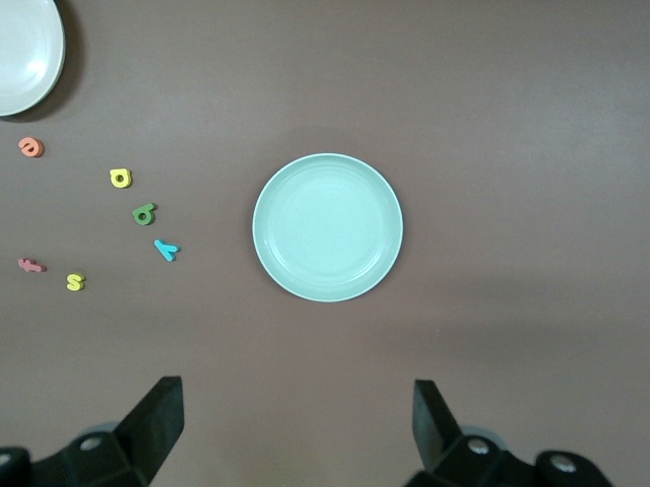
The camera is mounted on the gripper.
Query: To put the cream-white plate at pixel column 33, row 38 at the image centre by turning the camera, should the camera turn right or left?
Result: left
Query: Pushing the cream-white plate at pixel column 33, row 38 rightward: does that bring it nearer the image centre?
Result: yes
